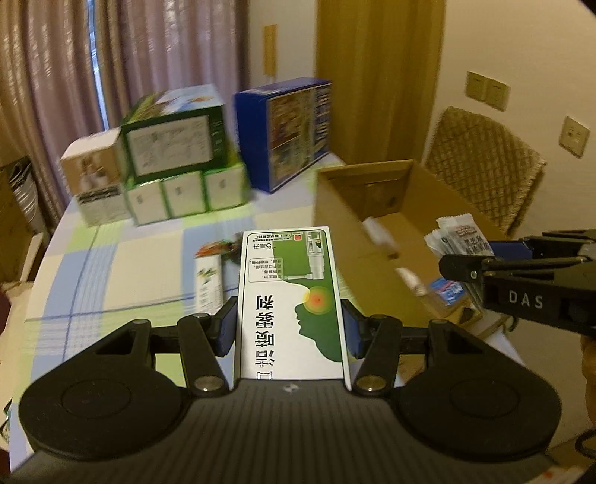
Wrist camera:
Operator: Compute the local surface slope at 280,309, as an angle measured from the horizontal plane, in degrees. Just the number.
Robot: 10
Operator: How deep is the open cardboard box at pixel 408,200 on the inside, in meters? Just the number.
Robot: 0.127
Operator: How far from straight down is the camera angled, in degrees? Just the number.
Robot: 48
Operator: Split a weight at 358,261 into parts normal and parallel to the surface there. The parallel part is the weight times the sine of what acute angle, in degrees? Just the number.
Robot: 86
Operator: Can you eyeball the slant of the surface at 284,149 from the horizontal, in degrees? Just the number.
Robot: 88
